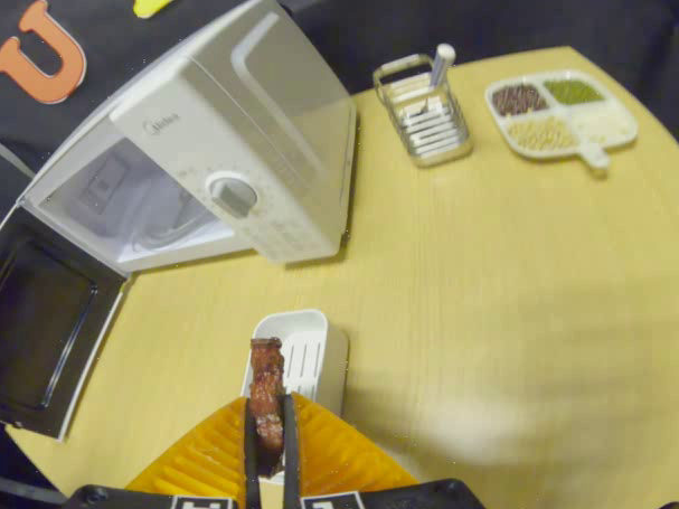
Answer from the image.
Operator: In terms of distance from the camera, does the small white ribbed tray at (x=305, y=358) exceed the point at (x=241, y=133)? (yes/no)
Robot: yes
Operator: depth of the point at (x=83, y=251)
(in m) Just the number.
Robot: 0.468
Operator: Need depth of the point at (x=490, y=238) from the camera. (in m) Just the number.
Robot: 0.295
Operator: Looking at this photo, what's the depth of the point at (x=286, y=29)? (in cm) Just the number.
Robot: 35.8
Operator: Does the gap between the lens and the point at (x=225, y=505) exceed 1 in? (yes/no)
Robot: yes
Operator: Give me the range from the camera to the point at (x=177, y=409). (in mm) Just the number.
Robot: 335
